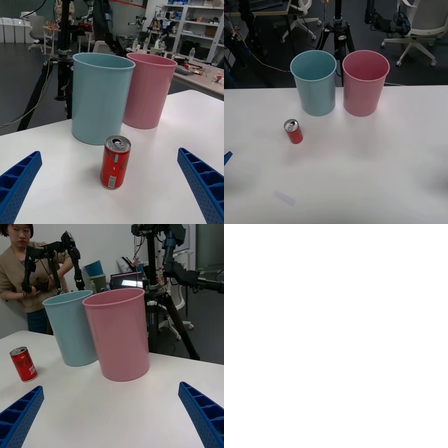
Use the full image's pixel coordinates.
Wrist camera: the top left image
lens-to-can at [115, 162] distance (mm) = 355
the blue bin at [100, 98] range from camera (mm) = 441
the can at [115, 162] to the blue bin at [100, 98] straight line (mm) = 160
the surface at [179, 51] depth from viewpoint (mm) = 7289
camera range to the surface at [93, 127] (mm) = 483
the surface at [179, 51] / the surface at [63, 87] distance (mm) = 7427
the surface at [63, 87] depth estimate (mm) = 908
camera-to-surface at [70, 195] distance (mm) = 362
